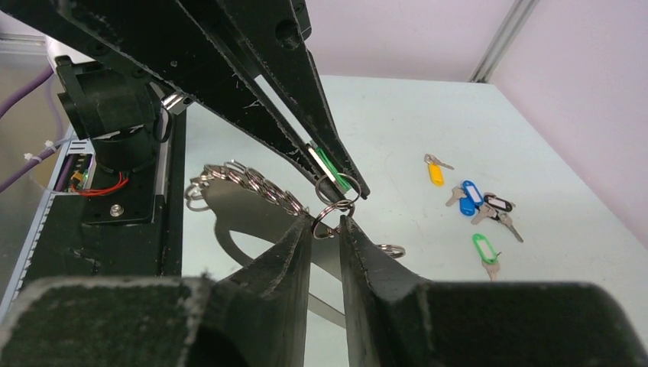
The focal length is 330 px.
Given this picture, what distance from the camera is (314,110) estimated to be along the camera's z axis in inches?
4.56

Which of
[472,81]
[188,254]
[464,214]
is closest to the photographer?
[188,254]

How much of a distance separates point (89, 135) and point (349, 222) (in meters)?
0.324

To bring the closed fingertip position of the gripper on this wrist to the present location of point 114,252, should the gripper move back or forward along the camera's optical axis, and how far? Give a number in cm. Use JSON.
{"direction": "forward", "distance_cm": 20.1}

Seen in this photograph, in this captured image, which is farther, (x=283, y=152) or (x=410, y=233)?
(x=410, y=233)

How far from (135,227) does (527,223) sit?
552 mm

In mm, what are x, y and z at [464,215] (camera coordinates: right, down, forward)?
(209, 46, 496)

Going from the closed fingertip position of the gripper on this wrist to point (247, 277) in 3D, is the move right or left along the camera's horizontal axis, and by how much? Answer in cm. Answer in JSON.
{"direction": "left", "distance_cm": 1.8}

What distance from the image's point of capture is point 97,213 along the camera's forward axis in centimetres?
37.2

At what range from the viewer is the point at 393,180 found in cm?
51.5

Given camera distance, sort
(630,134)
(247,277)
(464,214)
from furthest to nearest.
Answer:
(630,134) → (464,214) → (247,277)

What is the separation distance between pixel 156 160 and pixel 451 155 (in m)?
0.474

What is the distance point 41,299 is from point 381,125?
59.6 cm

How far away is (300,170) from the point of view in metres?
0.129

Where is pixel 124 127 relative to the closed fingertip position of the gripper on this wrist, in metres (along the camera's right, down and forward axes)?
(-0.212, -0.077, 0.192)

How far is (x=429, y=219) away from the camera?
47.8cm

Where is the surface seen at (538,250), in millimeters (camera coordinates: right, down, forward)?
(312, 97, 480)

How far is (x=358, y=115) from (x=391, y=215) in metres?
0.225

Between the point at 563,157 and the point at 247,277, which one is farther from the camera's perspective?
the point at 563,157

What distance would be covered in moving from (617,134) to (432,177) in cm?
34.3

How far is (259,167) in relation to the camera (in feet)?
1.572

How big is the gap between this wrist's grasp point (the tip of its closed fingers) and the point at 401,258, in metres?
0.301

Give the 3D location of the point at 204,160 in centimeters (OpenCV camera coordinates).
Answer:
(-17.4, -3.5, 46.7)

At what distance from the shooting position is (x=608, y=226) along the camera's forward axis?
0.543 metres

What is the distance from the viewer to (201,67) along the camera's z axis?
0.094m

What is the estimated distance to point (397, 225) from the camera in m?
0.459
